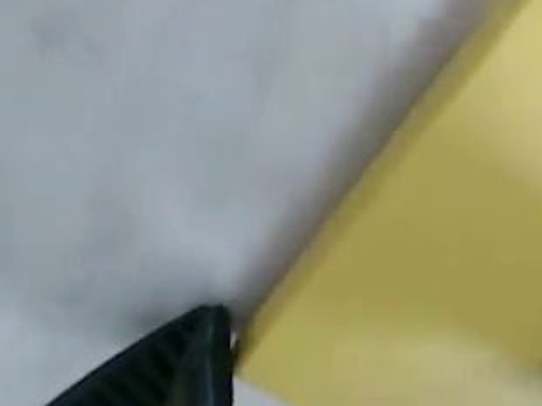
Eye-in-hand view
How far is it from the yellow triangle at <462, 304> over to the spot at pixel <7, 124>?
around 6.8 cm

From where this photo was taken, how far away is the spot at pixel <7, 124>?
around 10.8 cm

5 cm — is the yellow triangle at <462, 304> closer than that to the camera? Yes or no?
no

